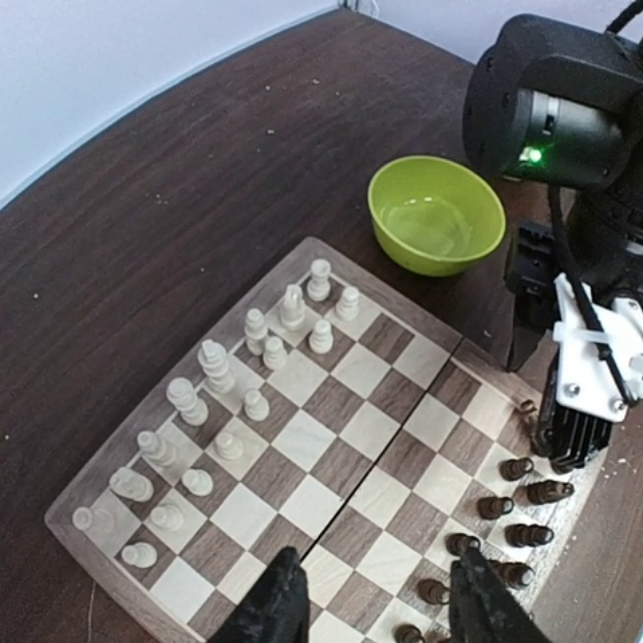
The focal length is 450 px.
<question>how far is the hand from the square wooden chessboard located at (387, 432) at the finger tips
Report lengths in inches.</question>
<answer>7.6 in</answer>
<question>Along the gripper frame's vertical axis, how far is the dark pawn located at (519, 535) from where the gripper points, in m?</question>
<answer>down: 0.132 m</answer>
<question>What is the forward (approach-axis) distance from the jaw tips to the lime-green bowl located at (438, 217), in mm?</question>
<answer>333 mm</answer>
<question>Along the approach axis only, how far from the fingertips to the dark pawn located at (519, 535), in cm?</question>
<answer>11.7 cm</answer>
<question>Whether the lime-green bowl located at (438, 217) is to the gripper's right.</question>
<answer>yes</answer>
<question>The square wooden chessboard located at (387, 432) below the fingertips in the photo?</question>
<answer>no</answer>
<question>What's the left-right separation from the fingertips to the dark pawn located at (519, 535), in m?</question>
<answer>right: 0.087 m</answer>
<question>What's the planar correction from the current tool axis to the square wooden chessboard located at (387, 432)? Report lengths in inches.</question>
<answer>right: 0.2 in, down: 3.5 in</answer>
